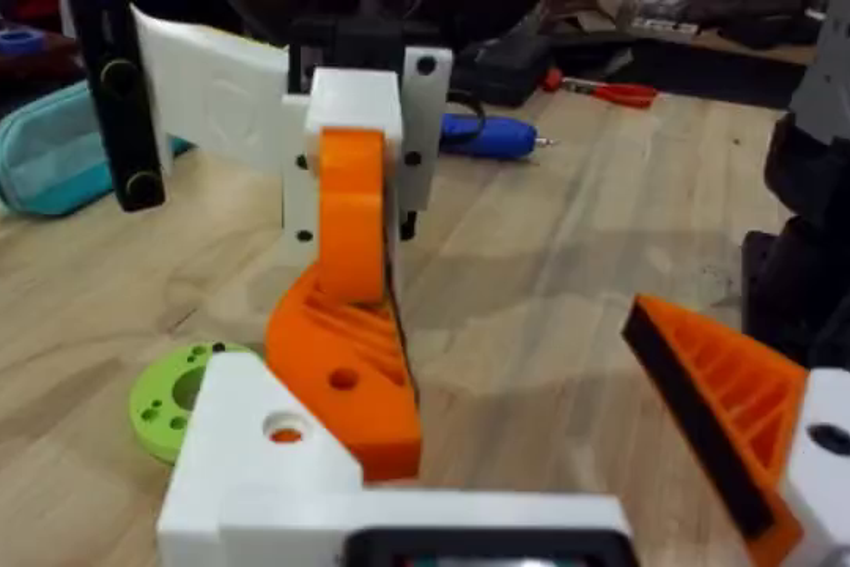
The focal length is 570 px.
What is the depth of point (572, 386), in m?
0.392
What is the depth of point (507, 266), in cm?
50.2
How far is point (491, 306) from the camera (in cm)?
45.8
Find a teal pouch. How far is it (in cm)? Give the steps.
Pixel: (59, 142)
Endpoints: (22, 107), (67, 212)
Span in pixels = sqrt((67 - 22)**2 + (212 - 107)**2) = 114 px
Physical span ~ 10.3 cm
Distance = focal length * physical span / span in pixels = 570 * 10.3 / 114 = 51.5 cm
